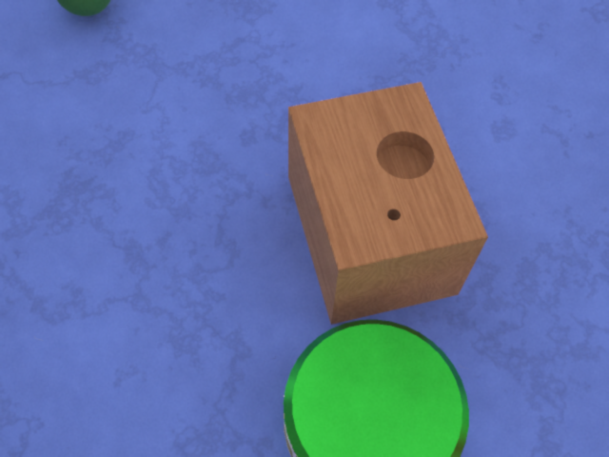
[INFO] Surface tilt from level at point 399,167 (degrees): 0 deg
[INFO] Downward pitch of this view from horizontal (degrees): 61 deg
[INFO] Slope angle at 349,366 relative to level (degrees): 0 deg
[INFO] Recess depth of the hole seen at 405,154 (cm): 1.2 centimeters
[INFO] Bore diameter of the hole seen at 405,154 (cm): 2.9 centimeters
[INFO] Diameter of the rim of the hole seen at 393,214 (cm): 0.6 centimeters
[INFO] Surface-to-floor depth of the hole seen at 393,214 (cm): 0.9 centimeters
